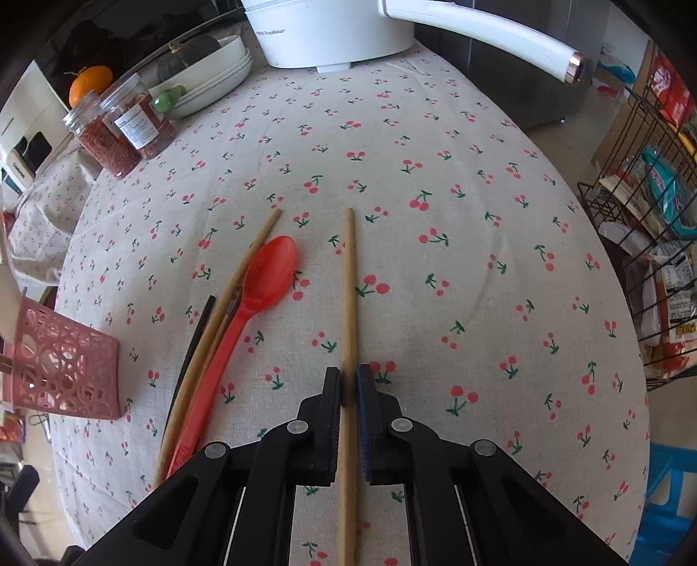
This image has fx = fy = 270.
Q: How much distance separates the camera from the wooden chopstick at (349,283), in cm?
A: 14.2
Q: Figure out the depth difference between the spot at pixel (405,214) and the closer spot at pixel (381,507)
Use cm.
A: 5.2
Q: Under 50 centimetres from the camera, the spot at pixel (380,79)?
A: yes
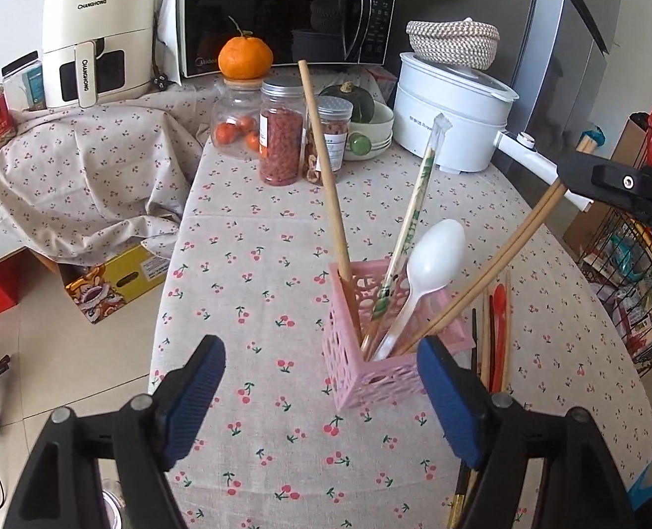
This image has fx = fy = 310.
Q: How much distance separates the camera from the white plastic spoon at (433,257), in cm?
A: 16.4
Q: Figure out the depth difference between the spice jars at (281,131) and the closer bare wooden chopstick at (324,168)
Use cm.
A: 19.0
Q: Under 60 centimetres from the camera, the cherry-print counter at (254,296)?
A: yes
